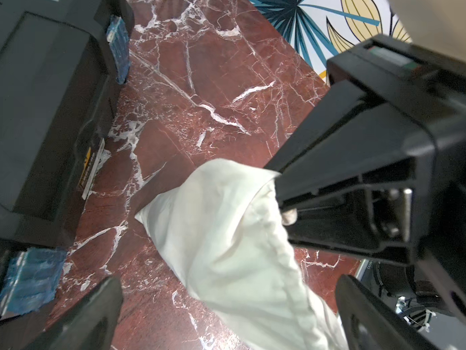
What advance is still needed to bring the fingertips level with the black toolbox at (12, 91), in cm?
around 11.6 centimetres
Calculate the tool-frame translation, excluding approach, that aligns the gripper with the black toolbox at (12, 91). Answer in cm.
16.8 centimetres to the left; 5.1 centimetres up
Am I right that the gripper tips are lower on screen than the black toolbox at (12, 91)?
yes
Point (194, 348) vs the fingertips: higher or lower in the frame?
lower
